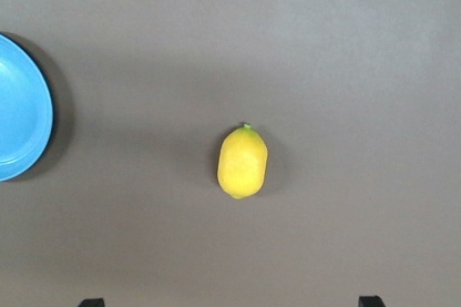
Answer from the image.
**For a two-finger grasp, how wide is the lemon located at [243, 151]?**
5.5cm.

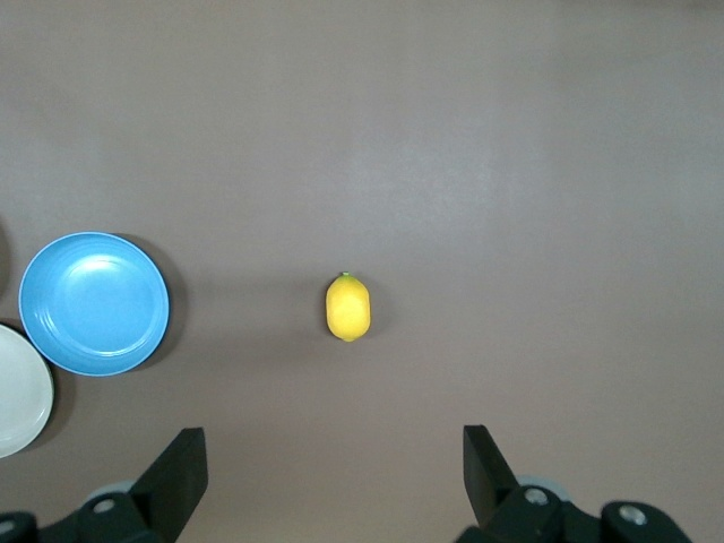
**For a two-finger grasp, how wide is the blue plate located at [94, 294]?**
19.5cm.

